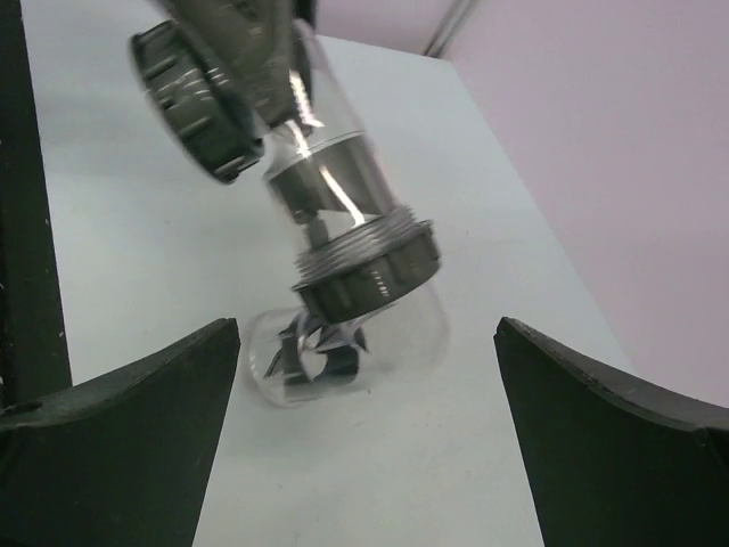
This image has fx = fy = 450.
(1) Could you tell me how far apart the surface at (575, 416) and the surface at (182, 83) really are in cm?
Solution: 16.8 centimeters
(2) Is the surface at (169, 215) at less than 20 centimeters from the camera?
Solution: No
(3) Who's closer to the camera, the surface at (423, 264) or the surface at (575, 416)?
Solution: The surface at (575, 416)
(4) What's the distance from my viewpoint to the surface at (532, 427) in cm?
Solution: 11.8 centimeters
(5) Tell me how far it is between the surface at (219, 94) and the surface at (169, 215). (in cm)
Solution: 31.8 centimeters
(6) Checking: how far is the surface at (314, 290) from my camera right now in cm?
Solution: 17.5 centimeters
